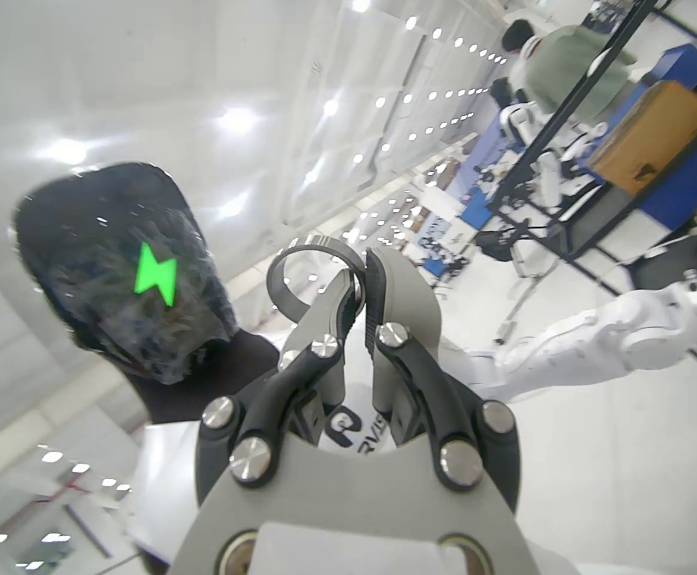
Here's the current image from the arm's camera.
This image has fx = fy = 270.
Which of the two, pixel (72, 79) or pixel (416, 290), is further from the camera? pixel (72, 79)
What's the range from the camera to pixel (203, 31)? about 2.17 m
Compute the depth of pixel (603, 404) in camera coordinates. about 1.22 m
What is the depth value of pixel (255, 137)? about 3.17 m
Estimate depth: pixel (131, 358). about 0.29 m
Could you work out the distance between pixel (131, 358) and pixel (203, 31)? about 3.15 m
